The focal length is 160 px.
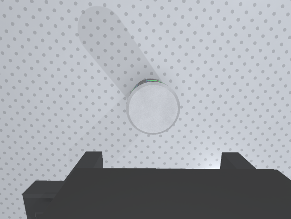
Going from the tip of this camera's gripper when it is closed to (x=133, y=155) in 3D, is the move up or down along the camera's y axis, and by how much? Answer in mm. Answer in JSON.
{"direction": "down", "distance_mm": 64}

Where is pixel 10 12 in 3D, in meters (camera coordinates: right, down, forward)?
(-0.239, -0.172, 0.291)

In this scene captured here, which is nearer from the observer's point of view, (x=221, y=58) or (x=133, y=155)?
(x=221, y=58)

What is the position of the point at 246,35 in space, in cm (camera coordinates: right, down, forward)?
(18.7, -13.6, 30.4)

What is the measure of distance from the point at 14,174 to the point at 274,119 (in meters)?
0.570

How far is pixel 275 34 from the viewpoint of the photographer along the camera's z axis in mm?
304

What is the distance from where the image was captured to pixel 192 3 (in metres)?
0.292

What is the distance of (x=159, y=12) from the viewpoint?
0.965ft

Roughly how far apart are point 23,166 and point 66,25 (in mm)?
307

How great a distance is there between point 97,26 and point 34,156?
0.298m

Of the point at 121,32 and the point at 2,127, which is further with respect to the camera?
the point at 2,127

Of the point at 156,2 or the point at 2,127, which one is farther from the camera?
the point at 2,127

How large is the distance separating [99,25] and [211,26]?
20.4 cm

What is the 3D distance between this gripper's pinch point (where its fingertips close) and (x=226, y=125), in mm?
280

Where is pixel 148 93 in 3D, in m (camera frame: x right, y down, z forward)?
(0.004, -0.021, 0.215)

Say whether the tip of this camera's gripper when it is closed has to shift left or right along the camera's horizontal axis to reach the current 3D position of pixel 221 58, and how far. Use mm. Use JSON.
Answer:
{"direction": "right", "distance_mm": 133}

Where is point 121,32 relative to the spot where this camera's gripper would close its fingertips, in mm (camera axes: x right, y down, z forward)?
(-55, -175, 190)

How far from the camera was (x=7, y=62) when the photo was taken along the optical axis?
31.0 centimetres

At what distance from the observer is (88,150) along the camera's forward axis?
35.1 cm

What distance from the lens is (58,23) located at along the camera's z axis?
29.6 centimetres

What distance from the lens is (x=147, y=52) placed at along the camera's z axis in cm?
30.9

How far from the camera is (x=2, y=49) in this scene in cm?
30.5

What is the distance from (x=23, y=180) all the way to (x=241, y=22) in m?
0.549

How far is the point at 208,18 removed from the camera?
0.975 ft

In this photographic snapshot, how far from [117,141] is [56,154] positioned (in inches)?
5.32
